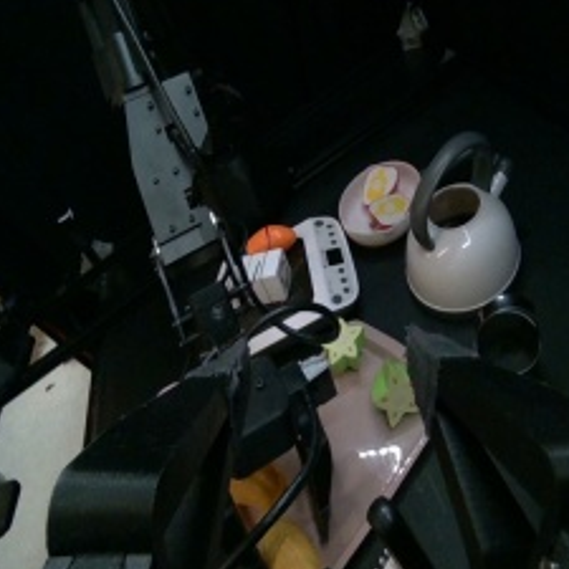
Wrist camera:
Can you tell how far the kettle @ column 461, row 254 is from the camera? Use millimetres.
Depth: 407 millimetres.
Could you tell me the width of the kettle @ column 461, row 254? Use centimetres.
I'd estimate 11.0 centimetres.
